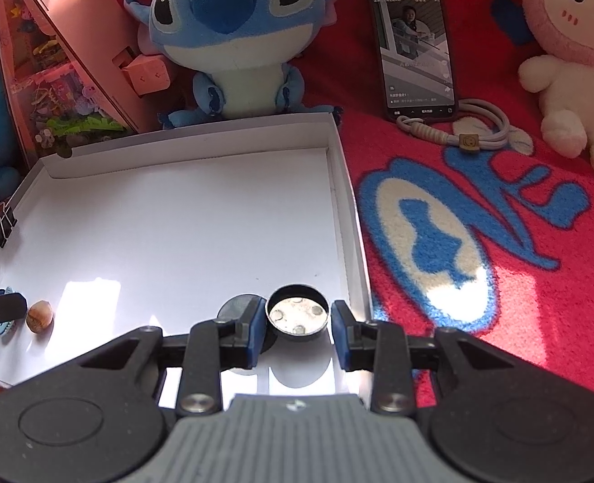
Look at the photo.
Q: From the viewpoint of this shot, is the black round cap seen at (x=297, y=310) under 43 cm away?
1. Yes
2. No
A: 1
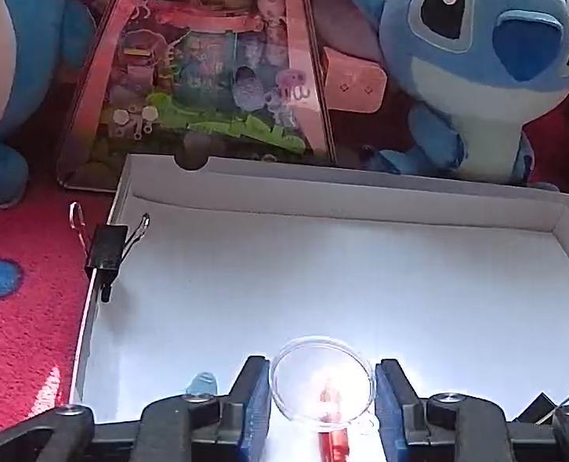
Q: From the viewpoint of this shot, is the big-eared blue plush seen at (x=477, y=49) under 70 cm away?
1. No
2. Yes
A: 2
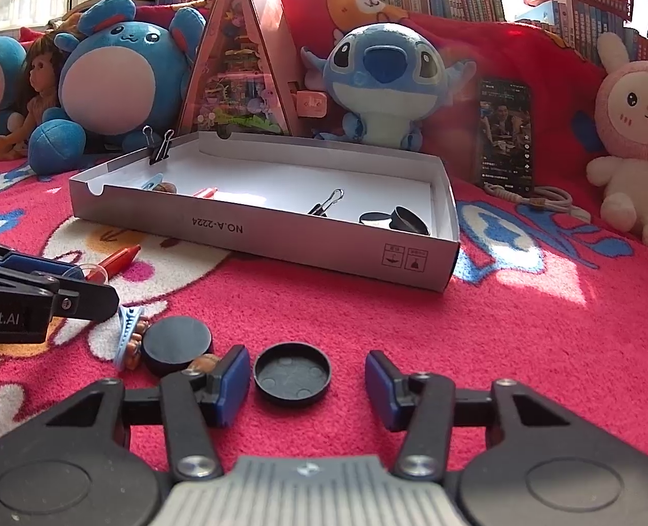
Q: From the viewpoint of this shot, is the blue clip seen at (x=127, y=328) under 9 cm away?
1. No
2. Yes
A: 1
